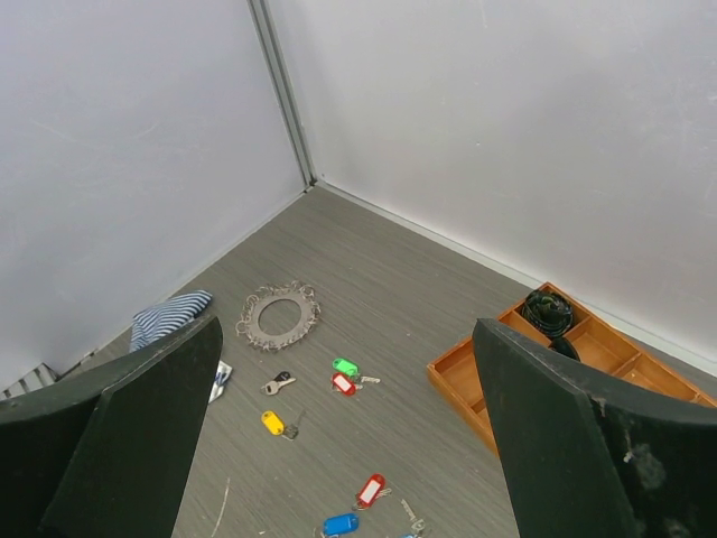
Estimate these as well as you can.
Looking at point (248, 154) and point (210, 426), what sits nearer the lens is point (210, 426).
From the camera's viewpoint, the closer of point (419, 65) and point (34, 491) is point (34, 491).
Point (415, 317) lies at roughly 79.8 cm from the camera.
